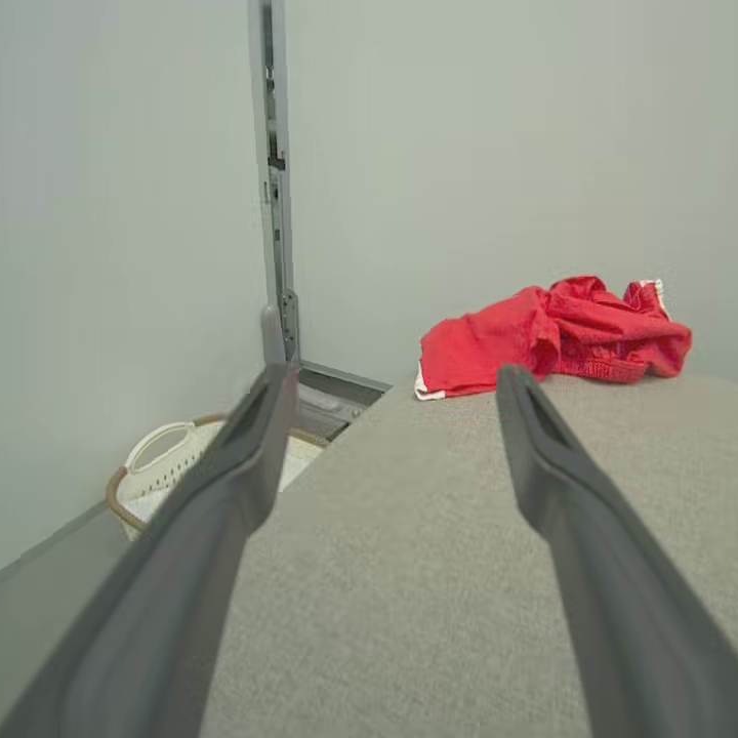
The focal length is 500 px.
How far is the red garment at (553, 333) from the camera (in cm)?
47.5
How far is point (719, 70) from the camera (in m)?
0.608
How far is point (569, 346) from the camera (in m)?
0.477
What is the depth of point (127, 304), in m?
0.668
